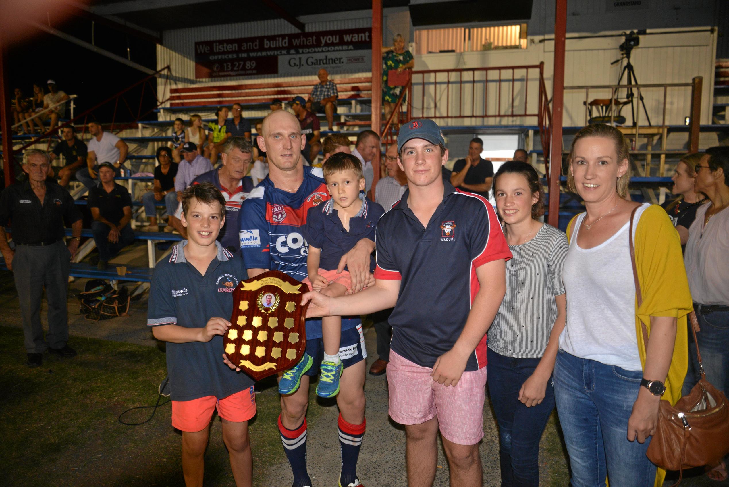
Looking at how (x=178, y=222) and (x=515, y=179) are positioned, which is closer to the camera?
(x=515, y=179)

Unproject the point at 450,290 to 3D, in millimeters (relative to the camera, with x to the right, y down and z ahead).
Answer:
(400, 218, 2037)

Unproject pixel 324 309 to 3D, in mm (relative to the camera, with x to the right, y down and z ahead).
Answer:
(-209, 344, 2273)

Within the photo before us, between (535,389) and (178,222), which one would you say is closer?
(535,389)

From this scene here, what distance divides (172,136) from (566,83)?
11170 millimetres

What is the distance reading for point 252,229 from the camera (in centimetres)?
264

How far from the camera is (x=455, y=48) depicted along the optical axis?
13164 mm

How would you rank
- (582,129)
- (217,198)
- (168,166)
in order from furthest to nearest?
(168,166) → (217,198) → (582,129)

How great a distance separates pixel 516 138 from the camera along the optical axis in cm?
1186

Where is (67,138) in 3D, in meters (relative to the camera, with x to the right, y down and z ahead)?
(-7.34, -2.58, 10.77)

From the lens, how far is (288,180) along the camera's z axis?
2.84 m

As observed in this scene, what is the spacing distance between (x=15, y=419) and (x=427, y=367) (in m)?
4.01

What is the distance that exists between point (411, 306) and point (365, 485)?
1596mm

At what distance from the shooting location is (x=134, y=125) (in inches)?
674

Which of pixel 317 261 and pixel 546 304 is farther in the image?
pixel 317 261

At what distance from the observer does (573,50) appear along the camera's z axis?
11.9 metres

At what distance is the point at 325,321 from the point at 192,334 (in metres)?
0.75

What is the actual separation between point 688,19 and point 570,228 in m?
12.8

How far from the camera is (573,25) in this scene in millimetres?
11914

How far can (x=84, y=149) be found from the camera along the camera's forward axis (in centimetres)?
1096

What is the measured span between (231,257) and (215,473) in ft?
5.43

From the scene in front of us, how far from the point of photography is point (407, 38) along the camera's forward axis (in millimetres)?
13320

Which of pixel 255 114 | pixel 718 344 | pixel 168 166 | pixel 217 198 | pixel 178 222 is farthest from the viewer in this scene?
pixel 255 114
